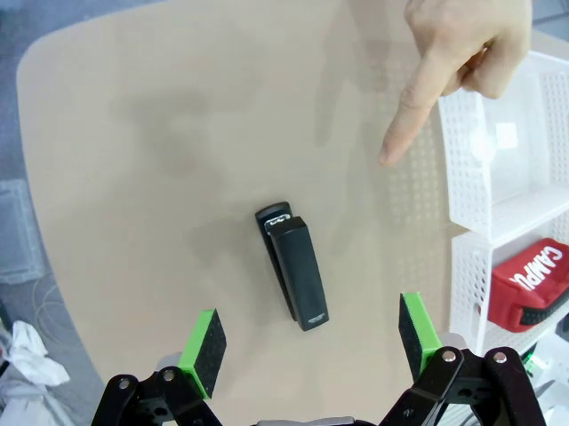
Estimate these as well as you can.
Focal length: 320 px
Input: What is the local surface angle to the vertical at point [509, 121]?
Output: 89 deg
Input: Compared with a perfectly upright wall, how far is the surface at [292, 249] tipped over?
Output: 83 deg
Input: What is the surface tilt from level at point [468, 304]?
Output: 84 deg
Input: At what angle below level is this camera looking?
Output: 71 deg
